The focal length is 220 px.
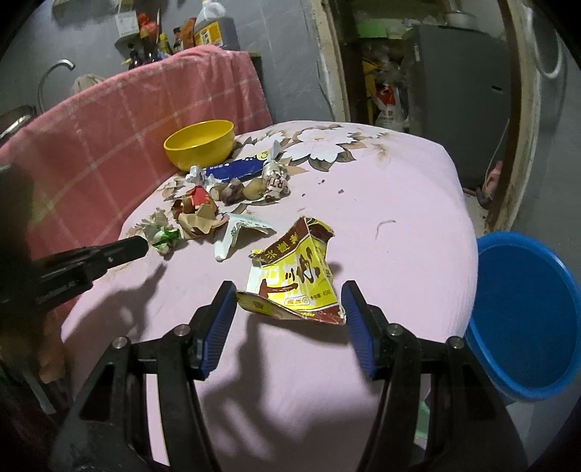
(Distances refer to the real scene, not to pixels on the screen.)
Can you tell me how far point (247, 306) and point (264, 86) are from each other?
0.756 meters

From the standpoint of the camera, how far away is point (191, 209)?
0.696 feet

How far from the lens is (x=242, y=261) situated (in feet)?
0.570

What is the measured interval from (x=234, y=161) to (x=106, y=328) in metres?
0.280

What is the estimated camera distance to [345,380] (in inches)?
3.86

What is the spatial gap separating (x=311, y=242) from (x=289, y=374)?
7.6 centimetres

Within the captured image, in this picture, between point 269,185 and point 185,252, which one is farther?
point 269,185

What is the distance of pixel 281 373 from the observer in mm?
108

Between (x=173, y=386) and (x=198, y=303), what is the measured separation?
111 millimetres

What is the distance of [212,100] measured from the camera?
43.6 centimetres

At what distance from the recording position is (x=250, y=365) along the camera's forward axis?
4.49 inches

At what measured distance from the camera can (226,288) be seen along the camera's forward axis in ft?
0.345

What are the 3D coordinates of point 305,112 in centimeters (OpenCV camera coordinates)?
(6.2, -39.5, 67.1)

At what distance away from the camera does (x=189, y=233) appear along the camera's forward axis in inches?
8.06

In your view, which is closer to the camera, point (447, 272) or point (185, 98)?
point (447, 272)

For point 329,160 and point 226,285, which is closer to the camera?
point 226,285

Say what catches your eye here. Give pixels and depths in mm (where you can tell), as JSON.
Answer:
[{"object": "blue wrapper", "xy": [236, 168], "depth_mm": 310}, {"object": "yellow-and-brown packet", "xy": [296, 275], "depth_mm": 115}, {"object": "red scrap", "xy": [199, 196], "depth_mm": 215}, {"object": "blue basin", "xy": [526, 320]}, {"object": "white wrapper", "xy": [236, 234], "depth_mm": 189}, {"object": "yellow bowl", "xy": [199, 145]}]

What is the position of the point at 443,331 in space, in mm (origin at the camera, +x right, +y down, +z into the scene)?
(92, 59, 98)
